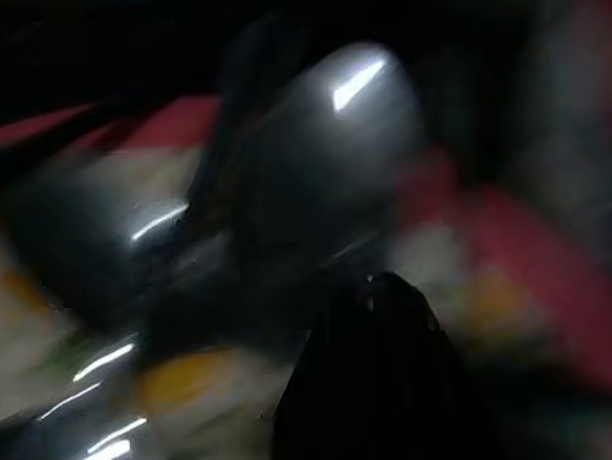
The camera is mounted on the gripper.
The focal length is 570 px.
### Depth to the point at x=147, y=122, please. Answer in centimetres. A rough figure will do.
16 cm.

### Depth to the point at x=122, y=170, please. Answer in centimetres. A rough figure will do.
15 cm.

### Depth to the point at x=492, y=305, please. Answer in centimetres. A rough figure will do.
15 cm.

### Depth to the point at x=278, y=413, please. Answer in centimetres. A rough figure will do.
8 cm.

### Depth to the point at x=495, y=303, please. Answer in centimetres. A rough figure will do.
15 cm.

